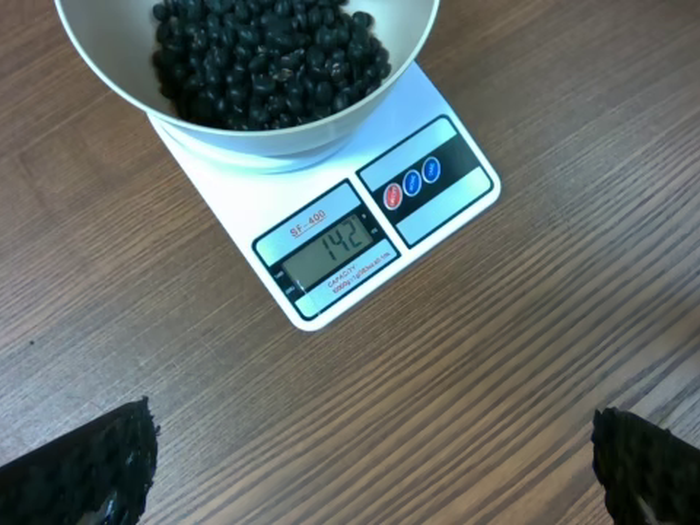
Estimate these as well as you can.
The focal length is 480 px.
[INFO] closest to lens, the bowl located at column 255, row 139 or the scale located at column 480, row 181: the bowl
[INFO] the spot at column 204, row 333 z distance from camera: 28.4 cm
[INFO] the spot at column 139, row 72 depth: 24.1 cm
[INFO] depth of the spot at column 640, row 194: 30.1 cm
